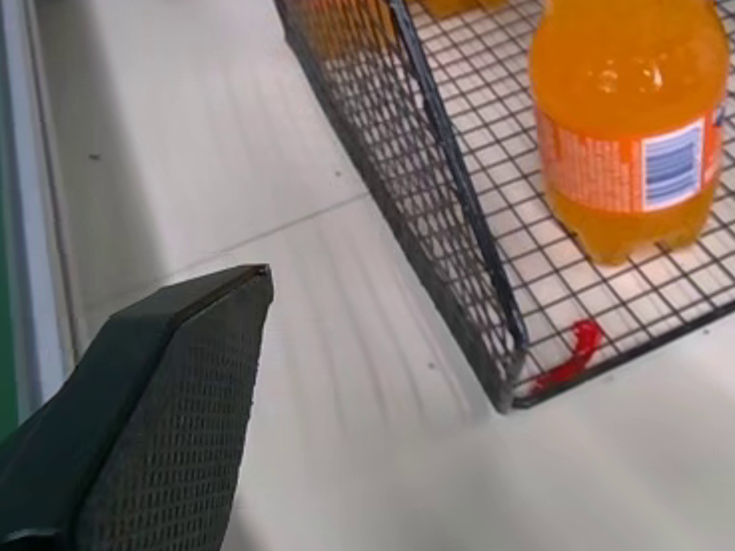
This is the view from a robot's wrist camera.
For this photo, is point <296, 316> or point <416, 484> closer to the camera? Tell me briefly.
Point <416, 484> is closer.
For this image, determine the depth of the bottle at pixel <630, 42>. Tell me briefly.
The bottle at pixel <630, 42> sits about 21.3 centimetres away.
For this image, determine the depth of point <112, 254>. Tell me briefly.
Point <112, 254> sits about 34.2 centimetres away.
